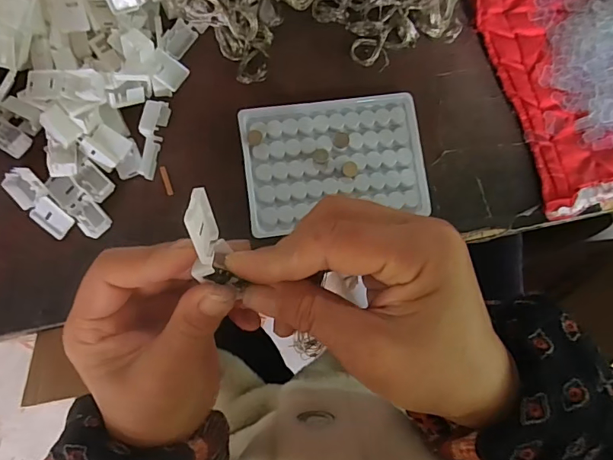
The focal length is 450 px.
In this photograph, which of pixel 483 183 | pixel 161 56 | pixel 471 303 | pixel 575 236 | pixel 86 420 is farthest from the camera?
pixel 575 236

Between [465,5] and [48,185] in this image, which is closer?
[48,185]

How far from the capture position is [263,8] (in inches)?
13.13

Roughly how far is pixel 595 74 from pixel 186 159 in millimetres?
321

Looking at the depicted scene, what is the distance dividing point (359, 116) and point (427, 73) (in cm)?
6.6

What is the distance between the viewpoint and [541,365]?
0.19m

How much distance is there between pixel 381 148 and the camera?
13.19 inches

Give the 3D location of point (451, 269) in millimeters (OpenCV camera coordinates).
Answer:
(55, 15, 174)

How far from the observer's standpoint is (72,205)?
315 mm

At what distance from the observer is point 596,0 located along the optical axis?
0.36 m

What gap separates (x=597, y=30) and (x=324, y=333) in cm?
33.9

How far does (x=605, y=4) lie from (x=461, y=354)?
0.34m

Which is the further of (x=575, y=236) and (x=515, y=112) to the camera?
(x=575, y=236)

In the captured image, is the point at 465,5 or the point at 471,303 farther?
the point at 465,5

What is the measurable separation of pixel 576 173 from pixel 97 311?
34.1cm

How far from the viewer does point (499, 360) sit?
7.52 inches

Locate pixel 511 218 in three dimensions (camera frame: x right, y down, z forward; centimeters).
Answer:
(15.5, -0.8, 34.6)

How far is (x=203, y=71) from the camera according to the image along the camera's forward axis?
0.34 meters

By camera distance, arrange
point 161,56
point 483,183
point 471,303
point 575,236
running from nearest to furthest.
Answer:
point 471,303 < point 161,56 < point 483,183 < point 575,236

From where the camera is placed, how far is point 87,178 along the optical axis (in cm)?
31.9

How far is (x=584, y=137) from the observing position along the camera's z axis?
13.90 inches

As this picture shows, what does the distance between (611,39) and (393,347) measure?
33.0 centimetres

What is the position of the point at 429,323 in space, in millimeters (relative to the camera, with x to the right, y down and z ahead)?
(47, 36, 175)
